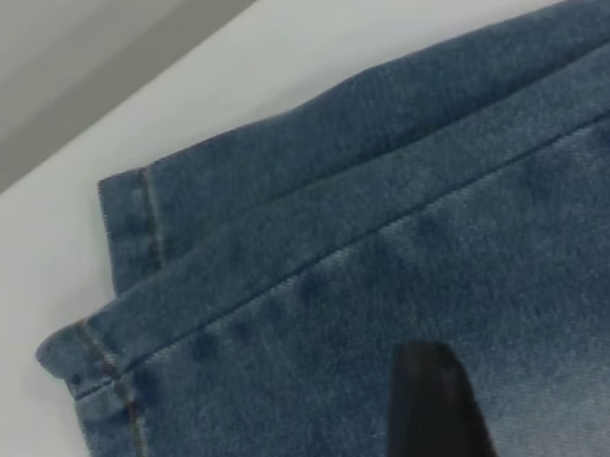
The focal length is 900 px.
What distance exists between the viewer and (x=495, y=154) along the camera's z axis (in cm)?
26.9

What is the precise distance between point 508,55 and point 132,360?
147 mm

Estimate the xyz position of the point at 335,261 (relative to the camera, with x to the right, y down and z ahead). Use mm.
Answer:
(9, 10, 270)

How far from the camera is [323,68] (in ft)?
0.95

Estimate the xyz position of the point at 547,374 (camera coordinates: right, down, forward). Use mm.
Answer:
(66, 40, 255)

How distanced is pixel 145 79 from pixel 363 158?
85 millimetres

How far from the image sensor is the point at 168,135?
29.2cm

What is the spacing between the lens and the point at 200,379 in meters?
0.27

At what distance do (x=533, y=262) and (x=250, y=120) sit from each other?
0.319ft

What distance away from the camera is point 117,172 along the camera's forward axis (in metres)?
0.29

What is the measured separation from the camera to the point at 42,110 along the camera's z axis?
321 millimetres

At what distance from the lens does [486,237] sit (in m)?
0.26

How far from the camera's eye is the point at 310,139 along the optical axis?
0.28 m

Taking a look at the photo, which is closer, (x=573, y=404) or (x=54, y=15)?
(x=573, y=404)

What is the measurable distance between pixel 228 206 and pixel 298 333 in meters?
0.05

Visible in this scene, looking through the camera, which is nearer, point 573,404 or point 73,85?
point 573,404

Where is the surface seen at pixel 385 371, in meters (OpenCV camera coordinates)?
(0.023, 0.041, 0.265)

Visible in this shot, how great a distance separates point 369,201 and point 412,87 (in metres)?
0.04

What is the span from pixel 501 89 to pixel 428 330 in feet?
0.25

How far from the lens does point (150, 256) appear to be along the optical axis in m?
0.28
